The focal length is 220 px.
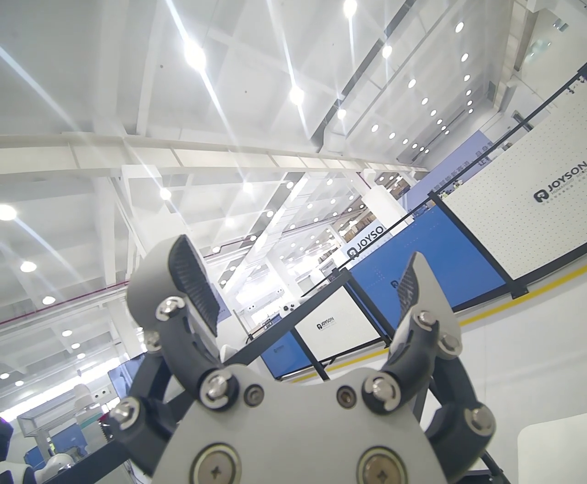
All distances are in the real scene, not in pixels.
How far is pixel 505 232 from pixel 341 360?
2574 millimetres

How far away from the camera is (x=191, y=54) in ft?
14.542

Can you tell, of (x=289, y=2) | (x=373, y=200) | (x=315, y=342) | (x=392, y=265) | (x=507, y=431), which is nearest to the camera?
(x=507, y=431)

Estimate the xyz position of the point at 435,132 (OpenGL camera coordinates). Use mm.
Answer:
(7685, 6226, -12051)

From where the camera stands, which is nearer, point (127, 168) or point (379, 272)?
point (379, 272)

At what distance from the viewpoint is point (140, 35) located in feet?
12.249

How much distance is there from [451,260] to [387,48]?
8.041m

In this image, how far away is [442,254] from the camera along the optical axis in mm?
2166

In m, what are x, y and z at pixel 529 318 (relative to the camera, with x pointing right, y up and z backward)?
(1.663, -0.554, -1.447)

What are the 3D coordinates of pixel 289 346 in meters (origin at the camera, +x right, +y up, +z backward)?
(-0.152, -1.712, -3.560)

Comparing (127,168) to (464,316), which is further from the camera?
(127,168)

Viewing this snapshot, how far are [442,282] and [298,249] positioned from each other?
9781 millimetres

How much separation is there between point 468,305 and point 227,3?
6479 millimetres

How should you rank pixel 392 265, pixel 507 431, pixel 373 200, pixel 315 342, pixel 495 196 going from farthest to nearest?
pixel 373 200 > pixel 315 342 > pixel 392 265 > pixel 495 196 > pixel 507 431

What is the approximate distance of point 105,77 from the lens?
153.47 inches

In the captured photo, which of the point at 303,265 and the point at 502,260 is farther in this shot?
the point at 303,265

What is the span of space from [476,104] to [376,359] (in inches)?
574.81

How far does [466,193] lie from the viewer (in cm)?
193.7

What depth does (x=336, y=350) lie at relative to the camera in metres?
3.196

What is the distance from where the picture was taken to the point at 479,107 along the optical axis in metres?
10.725

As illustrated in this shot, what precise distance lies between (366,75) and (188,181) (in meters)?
6.951

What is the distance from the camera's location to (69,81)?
3.600 m

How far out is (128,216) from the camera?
5.378 metres
